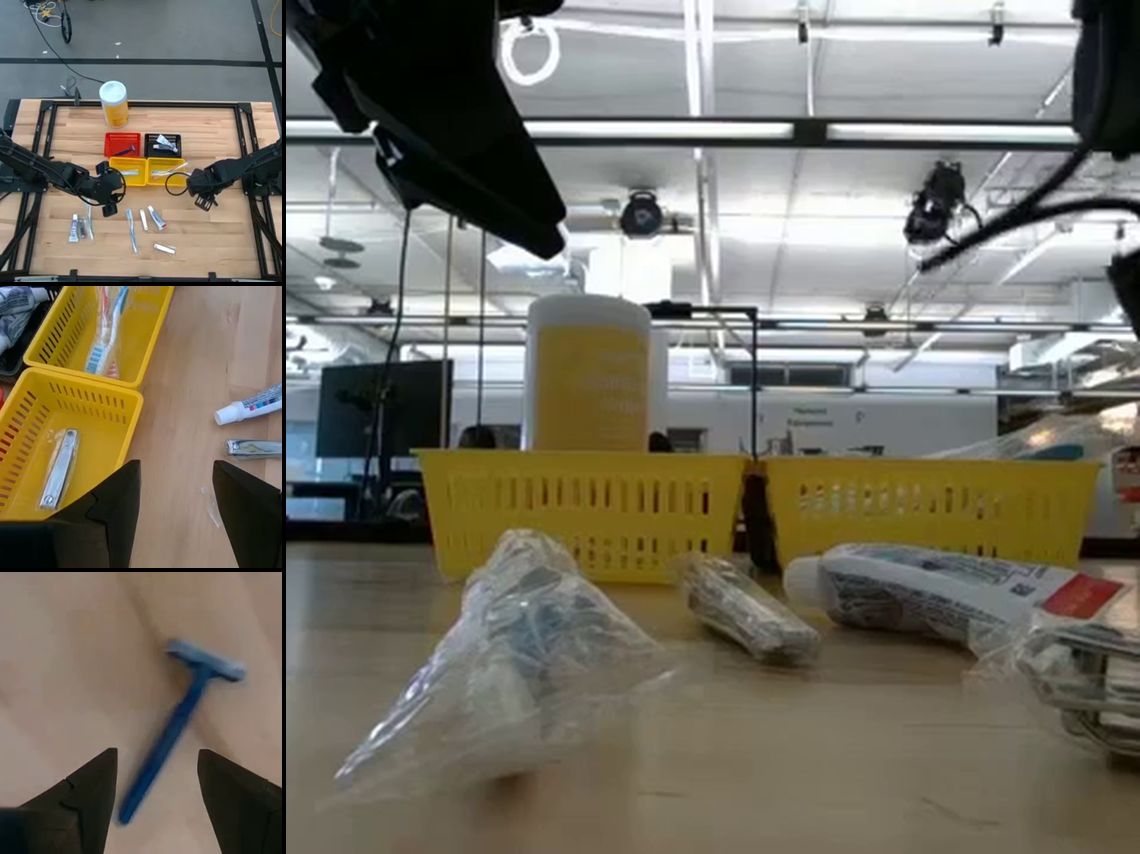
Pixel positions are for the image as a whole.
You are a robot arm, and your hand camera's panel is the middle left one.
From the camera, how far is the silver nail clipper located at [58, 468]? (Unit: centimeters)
24.2 centimeters

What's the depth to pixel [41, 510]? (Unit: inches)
9.4 inches

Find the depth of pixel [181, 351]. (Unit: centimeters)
30.4 centimeters

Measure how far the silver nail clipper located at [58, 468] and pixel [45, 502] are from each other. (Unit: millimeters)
33 millimeters

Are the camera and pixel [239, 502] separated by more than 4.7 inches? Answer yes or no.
no

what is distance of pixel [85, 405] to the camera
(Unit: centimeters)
25.6 centimeters

